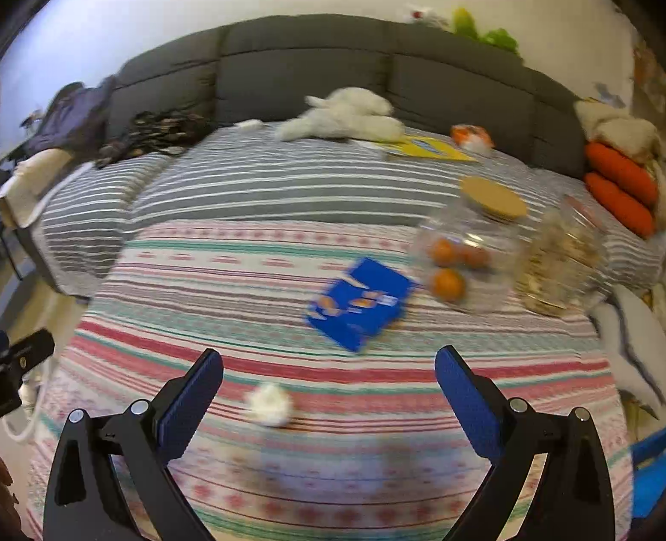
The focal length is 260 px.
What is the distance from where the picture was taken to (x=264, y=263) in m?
0.322

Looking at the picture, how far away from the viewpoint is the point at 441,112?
2.266 ft

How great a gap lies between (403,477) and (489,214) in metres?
0.246

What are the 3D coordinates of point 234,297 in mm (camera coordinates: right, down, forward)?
(-111, 30, 282)

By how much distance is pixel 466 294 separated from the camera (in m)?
0.272

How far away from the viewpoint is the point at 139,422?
0.052m

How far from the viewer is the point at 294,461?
0.164 m

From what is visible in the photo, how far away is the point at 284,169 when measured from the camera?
1.340 ft

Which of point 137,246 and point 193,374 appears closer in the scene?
point 193,374

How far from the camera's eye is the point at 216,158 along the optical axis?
455 millimetres

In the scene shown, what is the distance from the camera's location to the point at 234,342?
9.51 inches

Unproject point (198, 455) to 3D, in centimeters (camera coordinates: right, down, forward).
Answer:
(-11.0, 15.1, 15.5)

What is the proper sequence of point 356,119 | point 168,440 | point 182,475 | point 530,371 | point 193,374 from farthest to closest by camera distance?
point 356,119 → point 530,371 → point 182,475 → point 193,374 → point 168,440

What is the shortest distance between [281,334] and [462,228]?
0.212 metres

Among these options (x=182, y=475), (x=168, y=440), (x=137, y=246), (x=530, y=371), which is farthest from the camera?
(x=137, y=246)

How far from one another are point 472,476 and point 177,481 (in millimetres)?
242

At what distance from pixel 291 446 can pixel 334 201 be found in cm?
32.2

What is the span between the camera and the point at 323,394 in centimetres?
20.9

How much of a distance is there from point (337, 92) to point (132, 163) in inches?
22.79

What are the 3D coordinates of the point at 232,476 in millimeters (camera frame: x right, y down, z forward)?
(-78, 160, 148)

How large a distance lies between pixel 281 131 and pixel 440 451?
637 mm

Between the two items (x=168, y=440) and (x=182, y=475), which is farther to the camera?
(x=182, y=475)

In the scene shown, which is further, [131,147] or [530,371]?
[131,147]
